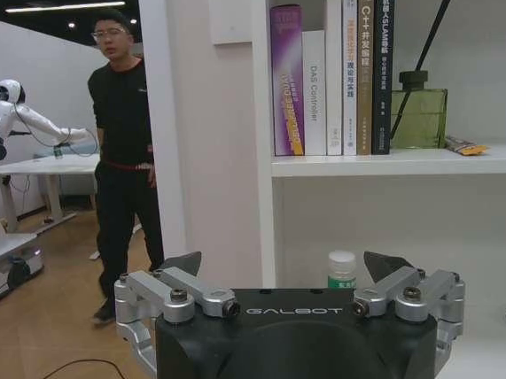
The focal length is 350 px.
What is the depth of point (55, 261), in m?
2.76
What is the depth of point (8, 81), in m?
2.49
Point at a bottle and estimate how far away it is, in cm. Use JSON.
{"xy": [341, 277], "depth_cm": 49.1}
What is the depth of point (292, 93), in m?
0.48
